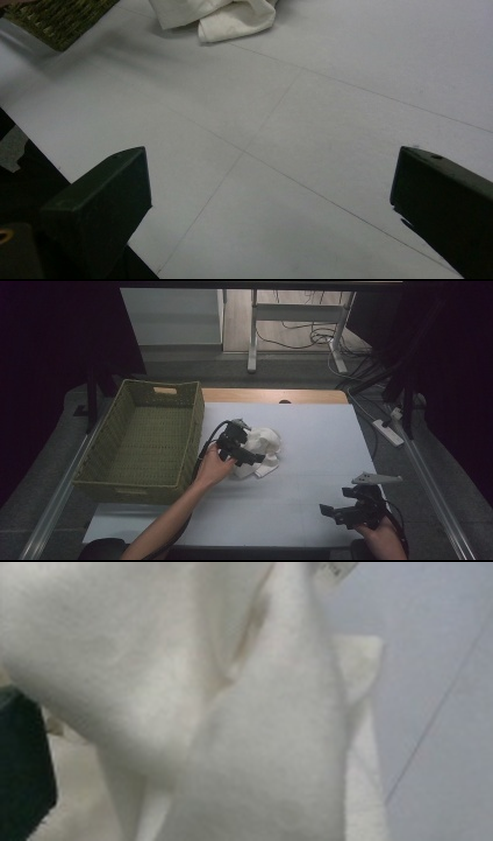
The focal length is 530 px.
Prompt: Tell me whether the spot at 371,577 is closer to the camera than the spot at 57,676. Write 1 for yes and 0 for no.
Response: 0

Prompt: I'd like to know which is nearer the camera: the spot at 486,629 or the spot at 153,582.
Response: the spot at 153,582

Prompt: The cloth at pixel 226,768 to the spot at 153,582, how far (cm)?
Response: about 2.9 cm

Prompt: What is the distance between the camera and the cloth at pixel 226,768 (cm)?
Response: about 6.8 cm

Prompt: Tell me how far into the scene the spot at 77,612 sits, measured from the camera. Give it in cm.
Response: about 6.5 cm

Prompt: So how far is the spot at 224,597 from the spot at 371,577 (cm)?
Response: about 15.6 cm

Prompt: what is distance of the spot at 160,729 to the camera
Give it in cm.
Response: about 6.8 cm

